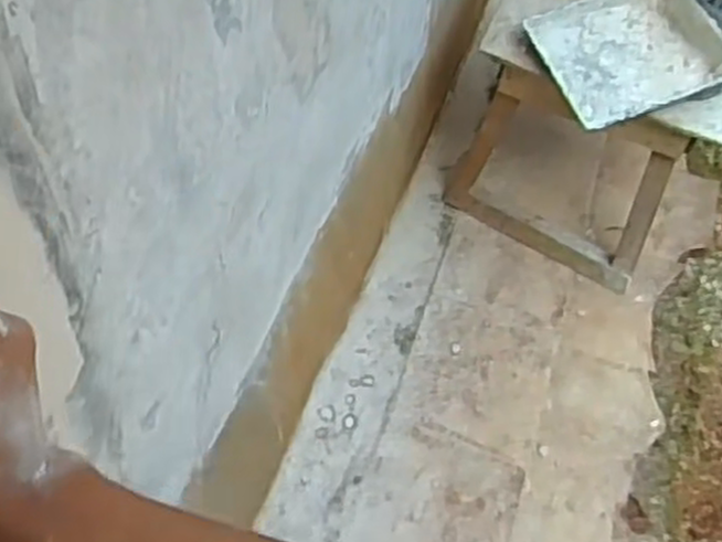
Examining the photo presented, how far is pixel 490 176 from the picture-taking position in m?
2.152

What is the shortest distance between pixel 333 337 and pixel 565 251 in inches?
22.88

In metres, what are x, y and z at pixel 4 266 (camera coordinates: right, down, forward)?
(-0.234, -0.006, 0.572)

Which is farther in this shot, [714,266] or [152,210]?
[714,266]

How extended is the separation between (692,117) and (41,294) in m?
1.340

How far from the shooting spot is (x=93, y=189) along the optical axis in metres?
0.651

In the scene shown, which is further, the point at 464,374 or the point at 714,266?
the point at 714,266

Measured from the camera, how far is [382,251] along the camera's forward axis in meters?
1.987

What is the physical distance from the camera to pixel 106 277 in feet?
2.361

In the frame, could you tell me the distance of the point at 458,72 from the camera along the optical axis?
2324 mm

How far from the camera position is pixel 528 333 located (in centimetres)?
188.9

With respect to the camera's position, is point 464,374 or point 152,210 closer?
point 152,210

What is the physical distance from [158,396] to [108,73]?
1.376ft

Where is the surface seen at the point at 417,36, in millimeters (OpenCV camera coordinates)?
(112, -462, 1618)

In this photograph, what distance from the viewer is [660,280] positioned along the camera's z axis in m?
2.002

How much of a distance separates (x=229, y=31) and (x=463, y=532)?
3.856ft

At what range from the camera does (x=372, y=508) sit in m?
1.670

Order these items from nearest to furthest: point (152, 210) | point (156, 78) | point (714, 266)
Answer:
point (156, 78) → point (152, 210) → point (714, 266)

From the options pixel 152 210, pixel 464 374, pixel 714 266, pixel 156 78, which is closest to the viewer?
pixel 156 78

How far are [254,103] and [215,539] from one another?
0.587 m

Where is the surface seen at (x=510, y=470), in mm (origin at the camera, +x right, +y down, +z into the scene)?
(296, 383, 1729)

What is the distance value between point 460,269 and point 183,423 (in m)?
1.051

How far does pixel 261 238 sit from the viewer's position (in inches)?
41.84
